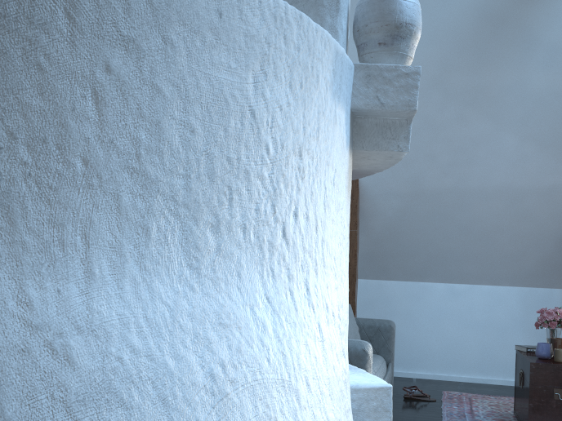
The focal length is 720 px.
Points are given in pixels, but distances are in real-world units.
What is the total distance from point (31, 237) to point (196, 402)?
0.39 m

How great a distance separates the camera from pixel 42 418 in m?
1.02

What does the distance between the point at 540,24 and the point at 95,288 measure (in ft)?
16.8

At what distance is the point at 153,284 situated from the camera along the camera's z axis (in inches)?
49.9

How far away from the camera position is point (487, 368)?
6980 mm

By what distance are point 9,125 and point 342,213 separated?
1028 mm

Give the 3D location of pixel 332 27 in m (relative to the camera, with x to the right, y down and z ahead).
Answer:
(0.15, -0.52, 2.08)

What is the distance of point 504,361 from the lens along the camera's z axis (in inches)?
274

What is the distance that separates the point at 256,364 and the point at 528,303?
611 centimetres

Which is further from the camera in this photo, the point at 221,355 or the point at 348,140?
the point at 348,140

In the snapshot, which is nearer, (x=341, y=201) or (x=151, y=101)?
(x=151, y=101)

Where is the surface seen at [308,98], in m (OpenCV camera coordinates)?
(0.06, -0.26, 1.70)

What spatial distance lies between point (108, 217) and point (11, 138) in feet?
0.67

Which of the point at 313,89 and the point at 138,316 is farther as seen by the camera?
the point at 313,89

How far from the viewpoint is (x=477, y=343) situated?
702 cm

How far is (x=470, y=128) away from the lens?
612cm

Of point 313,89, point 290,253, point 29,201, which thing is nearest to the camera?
point 29,201

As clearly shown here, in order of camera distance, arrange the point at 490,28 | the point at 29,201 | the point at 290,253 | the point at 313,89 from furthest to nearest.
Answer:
the point at 490,28 > the point at 313,89 > the point at 290,253 > the point at 29,201

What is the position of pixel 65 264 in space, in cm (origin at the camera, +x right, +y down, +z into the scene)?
(-35, 9, 118)

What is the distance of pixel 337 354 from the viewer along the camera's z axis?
1.79 metres

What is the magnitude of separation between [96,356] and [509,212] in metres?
5.88

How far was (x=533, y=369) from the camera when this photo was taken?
460cm

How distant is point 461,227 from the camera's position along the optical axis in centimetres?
671
